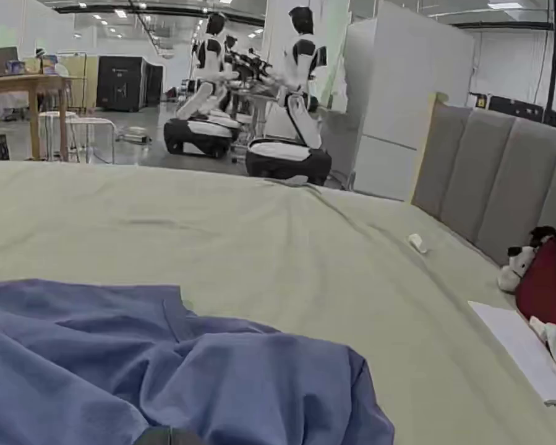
- In this image, which is closer: point [372, 424] or point [347, 174]?
= point [372, 424]
- From the camera, how far is point [176, 136]? Report lengths in feet. Number only.
= 11
- What is the range offset of point [398, 176] behind point [213, 391]? Report lengths in feet. Number only.
= 10
- Say the depth of point [222, 131]. Report lengths in feet. Number only.
= 12
